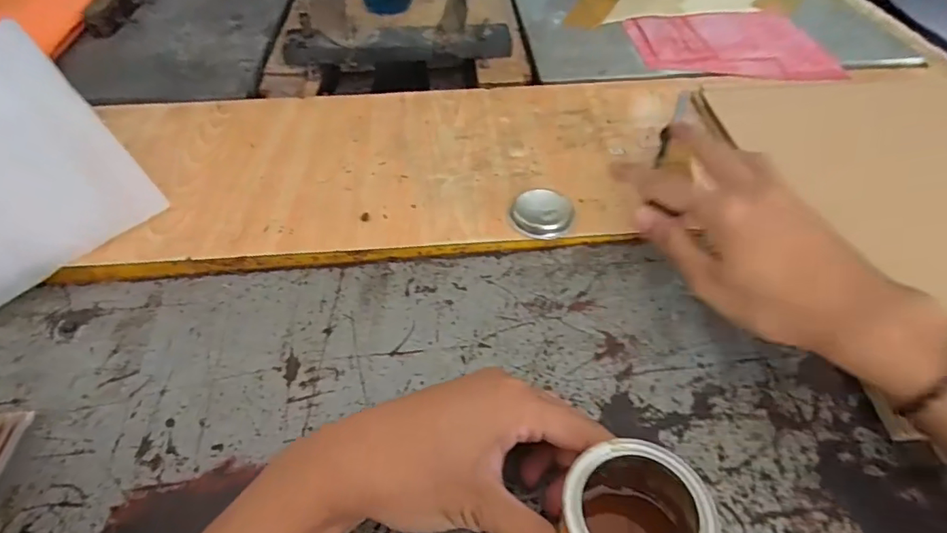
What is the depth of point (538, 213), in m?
0.379
